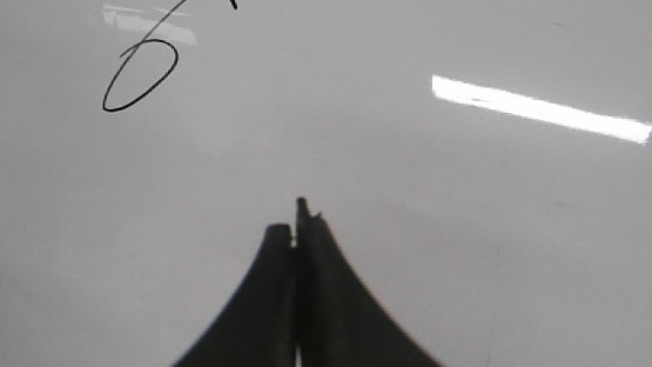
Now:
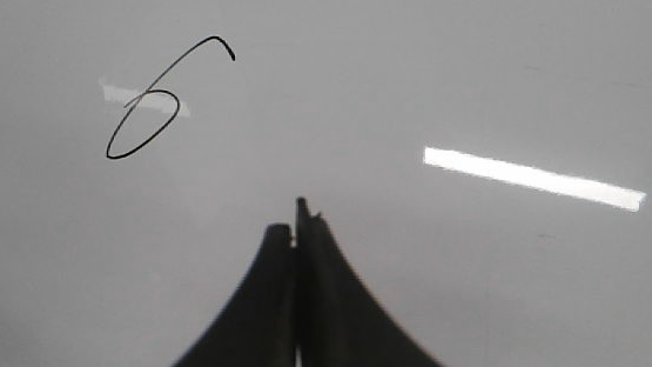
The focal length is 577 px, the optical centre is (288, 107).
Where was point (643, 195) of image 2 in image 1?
[651, 128]
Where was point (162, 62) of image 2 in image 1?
[159, 10]
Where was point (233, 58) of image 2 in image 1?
[234, 6]
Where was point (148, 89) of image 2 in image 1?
[145, 39]
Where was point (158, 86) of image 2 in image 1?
[154, 35]
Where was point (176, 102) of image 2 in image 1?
[175, 54]
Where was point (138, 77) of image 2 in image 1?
[134, 25]
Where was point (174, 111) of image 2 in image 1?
[174, 59]
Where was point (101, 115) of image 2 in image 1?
[101, 67]
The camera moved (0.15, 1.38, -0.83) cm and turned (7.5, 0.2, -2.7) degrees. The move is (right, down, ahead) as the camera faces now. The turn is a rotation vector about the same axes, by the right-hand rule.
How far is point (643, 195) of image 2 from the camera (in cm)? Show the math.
Same point in image 1: (651, 128)
Lens distortion: small
Corrected for the turn = (651, 128) rotated by (-7.5, -0.2, 2.7) degrees = (651, 222)
Shift in y = 222 − 195 = 27 px
Pixels from centre = 222 − 107 = 115 px
Depth = (focal length × move down − pixels from centre × move ahead) / shift = (577 × 1.38 − 115 × (-0.83)) / 27 = (796.26 − (-95.45)) / 27 = 891.71 / 27 = 33.0 cm
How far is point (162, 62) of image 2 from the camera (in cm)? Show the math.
Same point in image 1: (159, 10)
Lens distortion: small
Corrected for the turn = (159, 10) rotated by (-7.5, -0.2, 2.7) degrees = (162, 80)
Shift in y = 80 − 62 = 18 px
Pixels from centre = 80 − 107 = -27 px
Depth = (focal length × move down − pixels from centre × move ahead) / shift = (577 × 1.38 − (-27) × (-0.83)) / 18 = (796.26 − 22.41) / 18 = 773.85 / 18 = 43.0 cm
